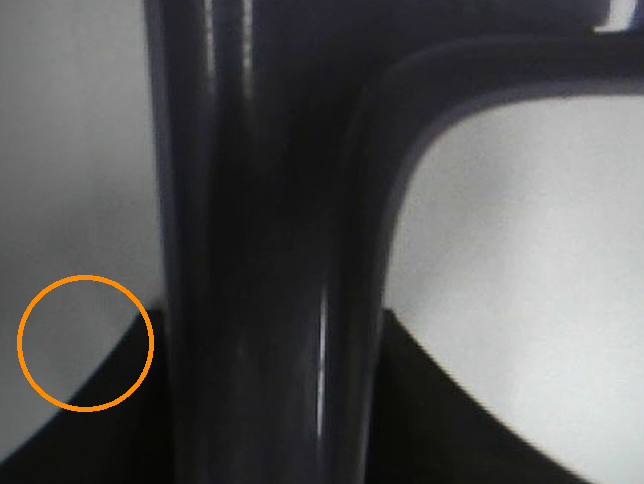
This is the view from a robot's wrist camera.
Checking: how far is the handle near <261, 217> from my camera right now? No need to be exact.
The depth is 0.12 m.
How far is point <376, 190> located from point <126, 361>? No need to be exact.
Just about 0.05 m.
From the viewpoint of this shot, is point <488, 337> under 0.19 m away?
yep
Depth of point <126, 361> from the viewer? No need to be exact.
Depth: 0.10 m.
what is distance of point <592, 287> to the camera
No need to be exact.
Roughly 0.13 m.
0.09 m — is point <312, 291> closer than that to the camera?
nope
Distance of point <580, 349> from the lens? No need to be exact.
It's about 0.14 m away.
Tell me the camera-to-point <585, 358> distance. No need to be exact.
Close to 0.14 m.
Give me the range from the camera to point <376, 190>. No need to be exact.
That's 0.13 m.
